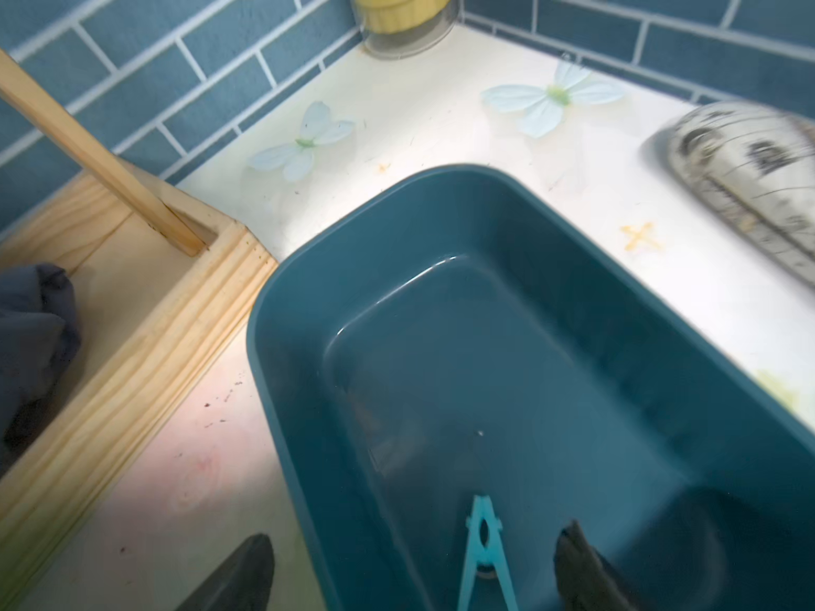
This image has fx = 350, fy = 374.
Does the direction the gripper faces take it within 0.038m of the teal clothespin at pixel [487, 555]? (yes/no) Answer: No
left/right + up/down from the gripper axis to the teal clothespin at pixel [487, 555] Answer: 3.5cm right and 6.9cm down
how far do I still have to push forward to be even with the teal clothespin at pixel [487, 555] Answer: Around 4.0cm
